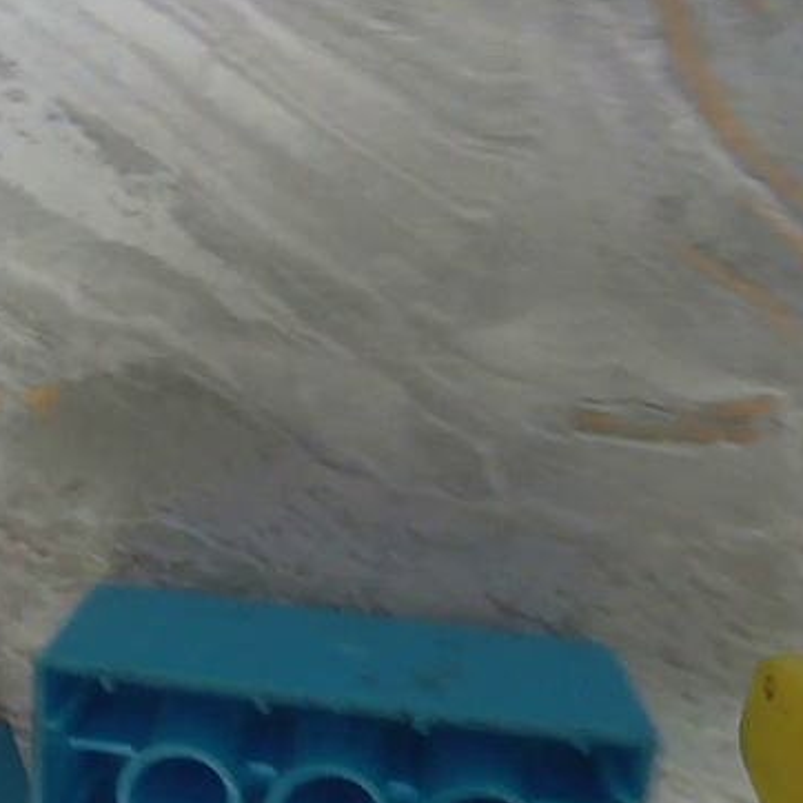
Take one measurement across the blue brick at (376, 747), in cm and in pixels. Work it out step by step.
Real span ≈ 6.4 cm
Endpoints: (36, 747), (655, 747)
Span in the image = 655 - 36 = 619 px
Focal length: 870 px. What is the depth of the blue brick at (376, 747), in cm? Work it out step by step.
Distance = focal length * real span / span in the image = 870 * 6.4 / 619 = 9.0 cm
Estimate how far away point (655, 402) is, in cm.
10.2
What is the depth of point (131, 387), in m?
0.107
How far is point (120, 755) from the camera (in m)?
0.099
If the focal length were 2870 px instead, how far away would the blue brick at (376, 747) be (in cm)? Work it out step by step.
Distance = focal length * real span / span in the image = 2870 * 6.4 / 619 = 29.7 cm
